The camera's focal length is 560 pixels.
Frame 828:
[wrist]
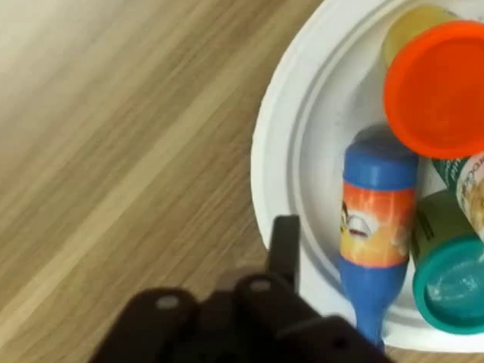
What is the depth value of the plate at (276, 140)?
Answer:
24.1 cm
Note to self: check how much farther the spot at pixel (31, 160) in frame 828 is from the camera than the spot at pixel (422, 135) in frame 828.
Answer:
7.2 cm
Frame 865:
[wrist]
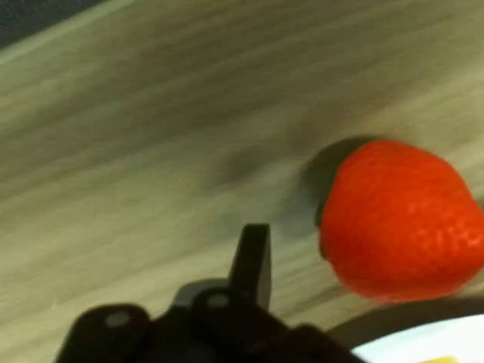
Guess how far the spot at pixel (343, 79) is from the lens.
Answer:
15.9 cm
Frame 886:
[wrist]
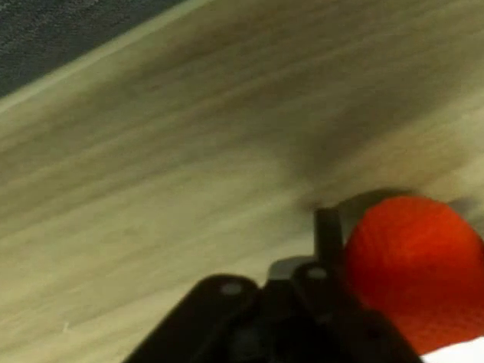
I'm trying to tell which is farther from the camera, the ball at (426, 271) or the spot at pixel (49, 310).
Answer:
the spot at pixel (49, 310)
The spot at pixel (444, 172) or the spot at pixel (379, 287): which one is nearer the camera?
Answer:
the spot at pixel (379, 287)
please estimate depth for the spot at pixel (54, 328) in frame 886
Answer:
20.2 cm
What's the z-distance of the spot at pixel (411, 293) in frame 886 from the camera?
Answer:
14.3 cm
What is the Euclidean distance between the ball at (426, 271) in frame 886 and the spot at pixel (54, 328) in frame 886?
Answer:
12.8 cm
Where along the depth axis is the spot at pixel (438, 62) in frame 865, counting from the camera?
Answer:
15.9 cm
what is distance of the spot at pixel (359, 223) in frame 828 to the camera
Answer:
23.7 cm
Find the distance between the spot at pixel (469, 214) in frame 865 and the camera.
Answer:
14.0 cm
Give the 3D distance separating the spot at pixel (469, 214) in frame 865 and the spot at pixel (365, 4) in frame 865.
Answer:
6.3 cm
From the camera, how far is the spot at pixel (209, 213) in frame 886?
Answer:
18.1 cm
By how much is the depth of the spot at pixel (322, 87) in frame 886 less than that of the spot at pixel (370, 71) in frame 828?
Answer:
8.3 cm
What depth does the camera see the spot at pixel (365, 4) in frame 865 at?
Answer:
14.9 cm
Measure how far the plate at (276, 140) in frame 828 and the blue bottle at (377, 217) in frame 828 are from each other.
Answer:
5.4 cm
